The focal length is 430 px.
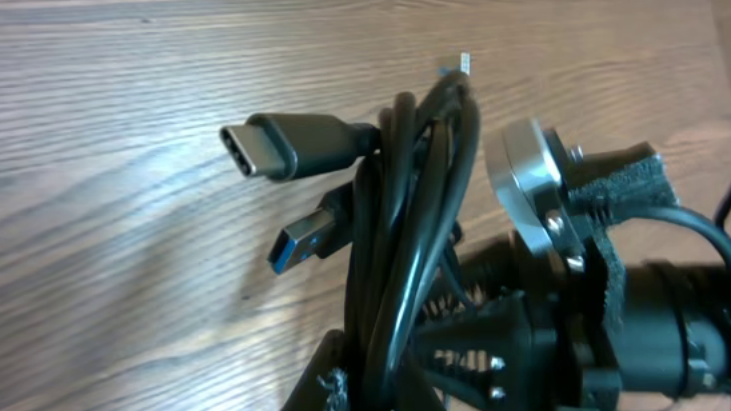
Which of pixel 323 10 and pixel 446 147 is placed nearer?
pixel 446 147

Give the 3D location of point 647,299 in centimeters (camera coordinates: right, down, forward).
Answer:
(11.8, 3.9, 17.9)

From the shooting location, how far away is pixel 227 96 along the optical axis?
30.0 centimetres

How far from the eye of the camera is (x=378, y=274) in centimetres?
8.6

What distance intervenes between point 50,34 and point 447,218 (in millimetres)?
281

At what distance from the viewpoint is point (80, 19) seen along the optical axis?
0.854ft

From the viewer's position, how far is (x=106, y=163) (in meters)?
0.261

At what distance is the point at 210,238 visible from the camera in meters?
0.287

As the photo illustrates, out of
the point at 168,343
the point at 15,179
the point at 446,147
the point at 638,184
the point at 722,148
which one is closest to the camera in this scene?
the point at 446,147

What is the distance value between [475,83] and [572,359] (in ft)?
1.019

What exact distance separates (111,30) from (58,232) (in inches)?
5.02

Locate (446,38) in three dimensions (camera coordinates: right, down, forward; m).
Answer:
(0.076, -0.157, 0.403)

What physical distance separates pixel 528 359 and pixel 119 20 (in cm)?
30.0

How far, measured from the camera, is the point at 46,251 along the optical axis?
0.243 m

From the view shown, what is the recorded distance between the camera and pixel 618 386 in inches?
6.06

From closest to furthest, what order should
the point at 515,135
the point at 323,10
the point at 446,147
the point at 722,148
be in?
the point at 446,147, the point at 515,135, the point at 323,10, the point at 722,148

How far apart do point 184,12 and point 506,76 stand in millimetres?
305

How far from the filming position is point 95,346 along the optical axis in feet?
0.824

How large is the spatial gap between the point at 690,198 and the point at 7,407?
766 mm

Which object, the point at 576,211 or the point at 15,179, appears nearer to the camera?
the point at 576,211

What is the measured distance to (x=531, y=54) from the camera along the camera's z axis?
0.463 m

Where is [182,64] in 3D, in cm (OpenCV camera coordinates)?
(-12.2, -9.3, 28.7)
